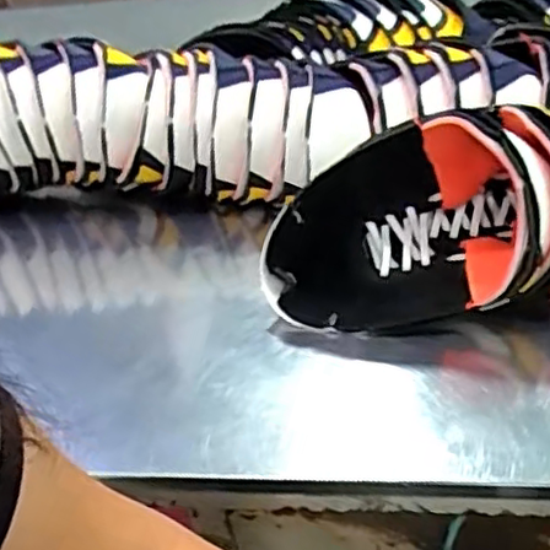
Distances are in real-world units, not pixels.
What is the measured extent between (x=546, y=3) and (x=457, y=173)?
332mm

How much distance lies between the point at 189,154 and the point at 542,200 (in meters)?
0.387

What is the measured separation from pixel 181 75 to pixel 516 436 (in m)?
0.520

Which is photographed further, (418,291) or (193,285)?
(193,285)

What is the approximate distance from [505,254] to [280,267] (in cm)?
18.1

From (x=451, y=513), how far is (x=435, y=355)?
133 millimetres

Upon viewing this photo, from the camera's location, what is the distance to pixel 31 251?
3.123 feet

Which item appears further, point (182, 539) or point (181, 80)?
point (181, 80)

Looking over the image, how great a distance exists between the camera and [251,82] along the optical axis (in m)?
0.781

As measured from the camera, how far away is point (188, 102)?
2.691 feet

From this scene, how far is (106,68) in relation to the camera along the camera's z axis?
2.792 feet

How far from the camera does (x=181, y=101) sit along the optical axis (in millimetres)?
823

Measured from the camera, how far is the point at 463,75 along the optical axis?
705 millimetres

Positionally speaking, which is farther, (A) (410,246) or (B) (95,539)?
(A) (410,246)

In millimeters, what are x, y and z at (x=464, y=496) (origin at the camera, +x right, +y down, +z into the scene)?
(114, 134, 460)

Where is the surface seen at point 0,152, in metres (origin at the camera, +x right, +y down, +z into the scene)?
(-0.286, -0.128, 0.909)

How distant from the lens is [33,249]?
95.1 centimetres

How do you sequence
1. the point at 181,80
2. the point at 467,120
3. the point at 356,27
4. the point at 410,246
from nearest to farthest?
the point at 467,120 → the point at 410,246 → the point at 181,80 → the point at 356,27

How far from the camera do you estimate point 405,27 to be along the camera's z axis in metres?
0.869

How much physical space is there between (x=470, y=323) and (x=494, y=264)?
55mm

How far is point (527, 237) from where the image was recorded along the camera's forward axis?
1.819ft

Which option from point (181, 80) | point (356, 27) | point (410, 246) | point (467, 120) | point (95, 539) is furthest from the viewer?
point (356, 27)

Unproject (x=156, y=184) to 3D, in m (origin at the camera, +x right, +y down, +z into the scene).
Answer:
(-0.121, -0.094, 0.869)
